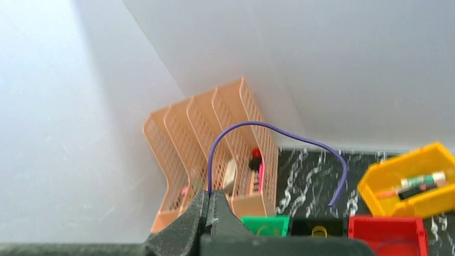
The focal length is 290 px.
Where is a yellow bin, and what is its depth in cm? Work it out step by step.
Position in the image: (430, 159)
Edges: (408, 152), (429, 215)
Apparent span = √((429 - 408)² + (215 - 152)²) = 66 px
True span ≈ 13.3 cm
Distance from the camera = focal length · true span / apparent span = 290 · 13.3 / 66 = 58.4 cm
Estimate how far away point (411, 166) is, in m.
0.616
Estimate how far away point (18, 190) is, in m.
0.683
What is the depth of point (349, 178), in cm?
72.7
